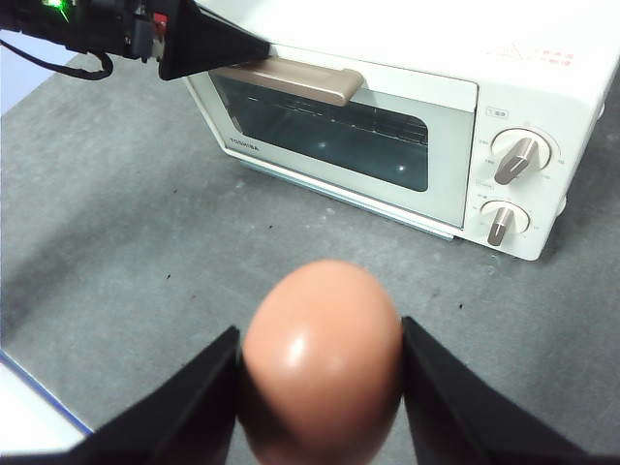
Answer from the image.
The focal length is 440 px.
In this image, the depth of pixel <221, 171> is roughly 557 millimeters.
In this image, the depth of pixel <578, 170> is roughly 449 millimeters.
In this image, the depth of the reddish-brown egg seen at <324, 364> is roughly 91 millimeters.
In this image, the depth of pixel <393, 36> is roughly 299 millimeters.
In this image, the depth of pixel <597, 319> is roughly 366 millimeters.
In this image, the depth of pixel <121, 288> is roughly 484 millimeters.
